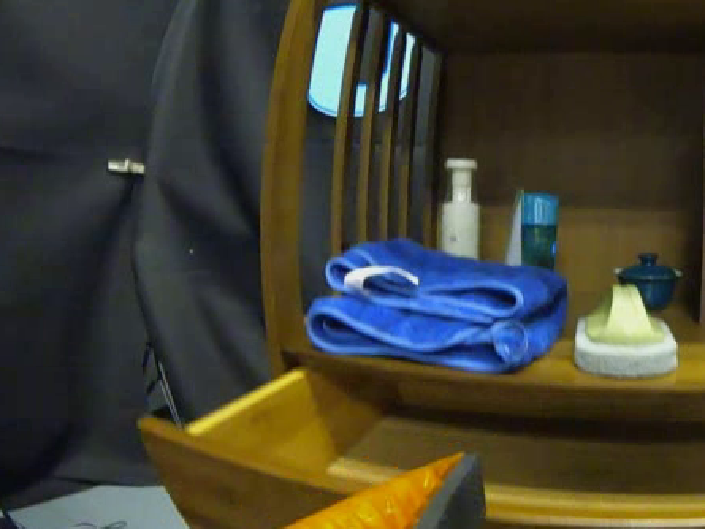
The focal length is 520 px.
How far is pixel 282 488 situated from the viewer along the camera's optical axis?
212 mm

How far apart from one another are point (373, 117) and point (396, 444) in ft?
1.169

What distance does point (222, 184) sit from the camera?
1279mm

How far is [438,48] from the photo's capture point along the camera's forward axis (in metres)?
0.638

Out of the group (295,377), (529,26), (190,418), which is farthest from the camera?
(190,418)

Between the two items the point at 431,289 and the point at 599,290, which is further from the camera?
the point at 599,290

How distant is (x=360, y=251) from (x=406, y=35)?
31.2 centimetres

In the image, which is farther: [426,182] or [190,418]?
[190,418]

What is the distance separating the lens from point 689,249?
21.03 inches

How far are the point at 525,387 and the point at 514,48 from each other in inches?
20.18

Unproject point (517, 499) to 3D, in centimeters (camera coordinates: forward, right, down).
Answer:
(33.6, 10.2, 20.0)

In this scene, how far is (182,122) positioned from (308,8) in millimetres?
1007

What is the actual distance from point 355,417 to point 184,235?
39.81 inches

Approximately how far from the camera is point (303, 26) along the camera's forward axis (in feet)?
1.275

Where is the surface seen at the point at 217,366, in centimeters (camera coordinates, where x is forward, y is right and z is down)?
(138.7, -39.7, 30.4)

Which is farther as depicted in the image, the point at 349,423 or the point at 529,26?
the point at 529,26

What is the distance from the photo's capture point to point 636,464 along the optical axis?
13.58 inches

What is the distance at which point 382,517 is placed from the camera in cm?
11.5

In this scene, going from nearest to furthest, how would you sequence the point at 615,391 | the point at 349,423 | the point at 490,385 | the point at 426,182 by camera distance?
the point at 615,391
the point at 490,385
the point at 349,423
the point at 426,182

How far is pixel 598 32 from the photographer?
1.634 feet

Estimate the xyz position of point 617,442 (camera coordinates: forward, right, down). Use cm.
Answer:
(38.6, 21.4, 18.4)

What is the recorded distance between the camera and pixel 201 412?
1395mm

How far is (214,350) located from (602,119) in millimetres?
1172
